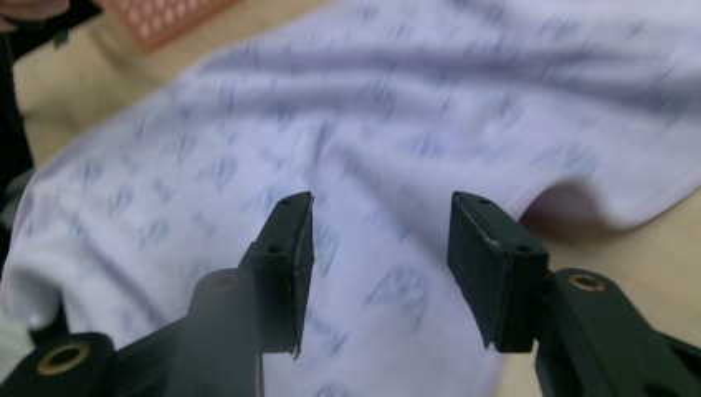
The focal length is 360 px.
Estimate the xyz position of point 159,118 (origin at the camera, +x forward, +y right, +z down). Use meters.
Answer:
(0.301, -0.160, -0.067)

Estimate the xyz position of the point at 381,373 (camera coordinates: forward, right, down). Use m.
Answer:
(0.150, 0.013, 0.073)

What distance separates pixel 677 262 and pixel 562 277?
0.13m

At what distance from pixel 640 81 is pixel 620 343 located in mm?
220

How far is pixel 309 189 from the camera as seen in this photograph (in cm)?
21.7

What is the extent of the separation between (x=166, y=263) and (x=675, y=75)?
0.31 meters

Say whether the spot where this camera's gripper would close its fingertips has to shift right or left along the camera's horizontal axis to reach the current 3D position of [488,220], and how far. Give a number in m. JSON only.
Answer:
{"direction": "right", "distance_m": 0.023}

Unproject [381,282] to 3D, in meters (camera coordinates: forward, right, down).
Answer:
(0.173, 0.015, 0.040)

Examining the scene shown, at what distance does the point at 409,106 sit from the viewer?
0.782 feet

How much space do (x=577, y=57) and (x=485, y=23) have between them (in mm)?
74

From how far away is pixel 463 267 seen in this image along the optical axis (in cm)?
9.0

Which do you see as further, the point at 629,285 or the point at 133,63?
the point at 133,63

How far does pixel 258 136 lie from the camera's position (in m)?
0.26

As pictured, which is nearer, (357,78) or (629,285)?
(629,285)

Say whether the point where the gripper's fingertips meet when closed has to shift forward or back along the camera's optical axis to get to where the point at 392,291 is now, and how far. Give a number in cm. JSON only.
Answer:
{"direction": "forward", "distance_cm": 5.7}

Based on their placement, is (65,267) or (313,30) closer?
(65,267)

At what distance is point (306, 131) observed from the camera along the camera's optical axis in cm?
24.8

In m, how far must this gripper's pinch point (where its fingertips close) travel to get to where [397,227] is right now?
0.08

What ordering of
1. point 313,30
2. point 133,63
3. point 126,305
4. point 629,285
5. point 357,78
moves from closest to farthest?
1. point 629,285
2. point 126,305
3. point 357,78
4. point 313,30
5. point 133,63

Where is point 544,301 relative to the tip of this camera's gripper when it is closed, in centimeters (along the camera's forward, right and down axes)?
(-4.4, 2.8, 1.3)

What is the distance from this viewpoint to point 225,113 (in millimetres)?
283

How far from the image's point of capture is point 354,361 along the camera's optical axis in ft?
0.51

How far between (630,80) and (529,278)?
20.8 cm

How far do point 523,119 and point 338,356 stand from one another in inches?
6.53

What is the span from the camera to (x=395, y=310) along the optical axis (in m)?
0.16

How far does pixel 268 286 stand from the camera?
0.07 m

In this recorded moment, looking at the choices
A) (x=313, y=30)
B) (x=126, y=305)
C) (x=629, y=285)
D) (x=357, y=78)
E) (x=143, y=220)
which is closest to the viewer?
(x=629, y=285)
